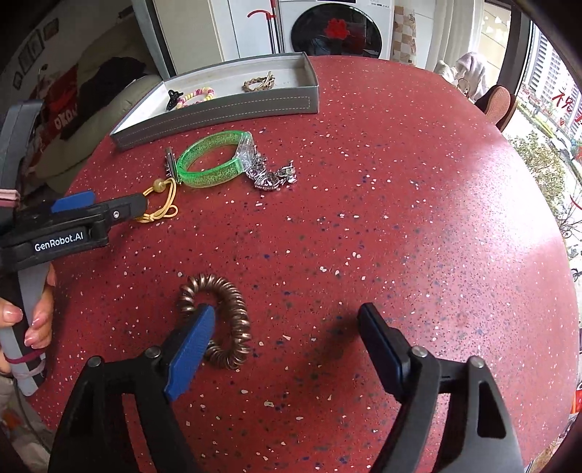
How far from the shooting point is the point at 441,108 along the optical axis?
0.774 ft

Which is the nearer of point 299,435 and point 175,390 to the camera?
point 175,390

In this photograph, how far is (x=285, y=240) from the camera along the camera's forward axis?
0.149 m

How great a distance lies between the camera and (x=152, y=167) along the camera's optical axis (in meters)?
0.209

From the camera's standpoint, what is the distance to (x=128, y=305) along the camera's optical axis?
13.6 cm

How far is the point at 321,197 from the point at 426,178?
104mm

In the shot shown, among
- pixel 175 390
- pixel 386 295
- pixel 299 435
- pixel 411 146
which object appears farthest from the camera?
pixel 411 146

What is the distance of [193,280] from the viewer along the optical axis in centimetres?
12.6

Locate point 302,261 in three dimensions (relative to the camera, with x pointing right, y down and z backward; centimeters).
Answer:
(1.1, 0.8, -14.1)

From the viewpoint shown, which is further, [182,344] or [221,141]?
[221,141]

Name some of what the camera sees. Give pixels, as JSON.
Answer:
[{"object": "coil tie", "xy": [222, 320]}]

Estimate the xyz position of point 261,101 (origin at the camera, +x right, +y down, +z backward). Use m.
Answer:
(-0.025, -0.161, -0.206)

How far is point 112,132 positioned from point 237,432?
37.1cm

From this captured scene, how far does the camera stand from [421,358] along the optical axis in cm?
6.3

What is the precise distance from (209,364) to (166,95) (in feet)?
1.574

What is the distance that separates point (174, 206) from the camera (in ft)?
0.551

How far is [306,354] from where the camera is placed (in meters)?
0.114

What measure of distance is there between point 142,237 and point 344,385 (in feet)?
0.611
